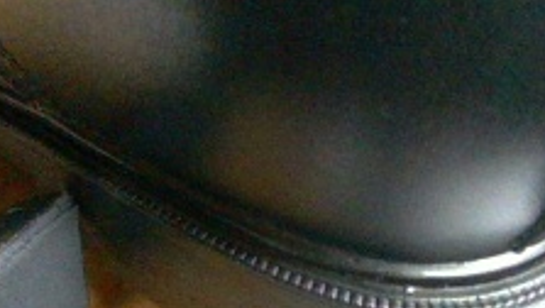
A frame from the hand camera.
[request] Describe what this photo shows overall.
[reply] This is a blurry close-up of a shiny black object with a ridged, stitched-looking rim, most likely a leather shoe. A dark grey, straight-edged piece shows in the lower left corner, probably part of the gripper. Small patches of brown background are visible at the left.
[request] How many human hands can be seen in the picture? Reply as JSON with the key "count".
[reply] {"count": 0}
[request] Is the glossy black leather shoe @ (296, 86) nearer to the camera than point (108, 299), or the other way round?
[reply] glossy black leather shoe @ (296, 86)
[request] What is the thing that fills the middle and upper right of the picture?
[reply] Probably a glossy black leather shoe
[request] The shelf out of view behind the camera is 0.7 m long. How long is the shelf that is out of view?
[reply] The shelf is 0.7 m long.
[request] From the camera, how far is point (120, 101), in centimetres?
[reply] 7.0
